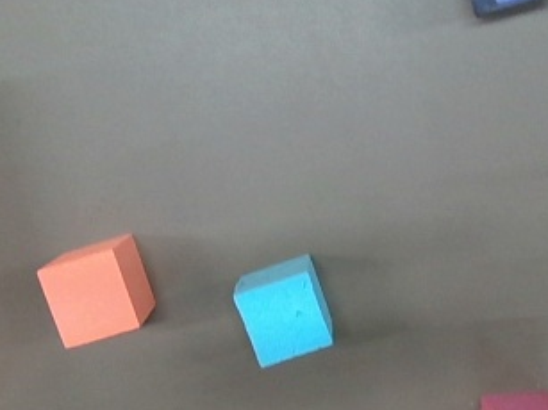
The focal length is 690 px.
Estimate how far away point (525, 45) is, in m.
0.523
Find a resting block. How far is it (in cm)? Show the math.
Location: (282, 303)
Endpoints: (245, 324), (323, 298)
Size in pixels = √((323 - 245)² + (324 - 298)²) = 82 px
Actual size ≈ 6.0 cm
Distance = focal length × actual size / size in pixels = 690 × 6.0 / 82 = 50.5 cm
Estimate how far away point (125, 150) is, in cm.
53.8
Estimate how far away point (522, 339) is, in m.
0.574
